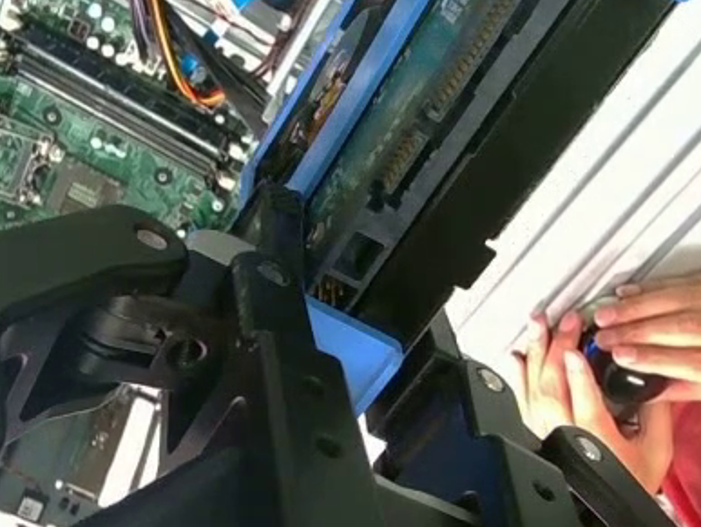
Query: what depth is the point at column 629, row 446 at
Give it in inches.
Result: Approximately 20.1 inches.
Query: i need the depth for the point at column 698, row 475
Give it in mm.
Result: Looks like 742 millimetres.
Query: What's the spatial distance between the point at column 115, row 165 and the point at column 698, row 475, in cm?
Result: Roughly 64.4 centimetres in a straight line.
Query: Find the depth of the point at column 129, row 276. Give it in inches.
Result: Somewhere near 4.0 inches.
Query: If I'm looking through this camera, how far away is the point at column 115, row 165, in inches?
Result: That's 17.4 inches.
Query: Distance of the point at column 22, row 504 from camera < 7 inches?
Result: nope
